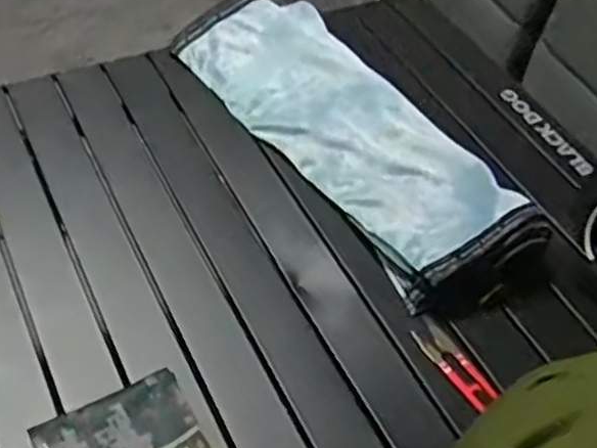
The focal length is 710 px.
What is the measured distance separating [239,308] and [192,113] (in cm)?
26.6

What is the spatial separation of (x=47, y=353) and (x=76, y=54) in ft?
4.18

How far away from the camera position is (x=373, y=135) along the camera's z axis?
30.41 inches

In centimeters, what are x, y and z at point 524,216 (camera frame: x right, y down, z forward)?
(20.5, -0.6, 67.5)

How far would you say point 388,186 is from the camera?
0.72 meters

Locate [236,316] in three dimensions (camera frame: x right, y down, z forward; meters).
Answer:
(-0.057, 0.085, 0.649)

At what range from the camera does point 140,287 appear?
65.2cm

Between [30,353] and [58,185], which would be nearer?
[30,353]

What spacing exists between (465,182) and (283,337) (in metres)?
0.25

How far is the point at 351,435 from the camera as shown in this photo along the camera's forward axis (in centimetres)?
58.8

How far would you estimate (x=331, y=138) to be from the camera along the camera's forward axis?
77.3cm

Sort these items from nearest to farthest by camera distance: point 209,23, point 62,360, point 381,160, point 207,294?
point 62,360
point 207,294
point 381,160
point 209,23

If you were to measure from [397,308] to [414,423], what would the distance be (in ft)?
0.37

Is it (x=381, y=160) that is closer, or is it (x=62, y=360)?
(x=62, y=360)

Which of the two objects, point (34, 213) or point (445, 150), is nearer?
point (34, 213)

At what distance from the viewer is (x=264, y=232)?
2.369 feet

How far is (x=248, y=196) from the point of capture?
2.447 ft

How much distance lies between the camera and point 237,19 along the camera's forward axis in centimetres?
87.9

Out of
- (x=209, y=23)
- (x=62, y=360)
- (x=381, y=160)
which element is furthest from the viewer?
(x=209, y=23)

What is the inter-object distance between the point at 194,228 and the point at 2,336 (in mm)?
211

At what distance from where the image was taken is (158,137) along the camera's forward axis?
0.78m

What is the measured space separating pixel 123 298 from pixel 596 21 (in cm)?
90.7

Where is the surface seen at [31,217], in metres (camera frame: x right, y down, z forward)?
(-0.266, -0.007, 0.685)
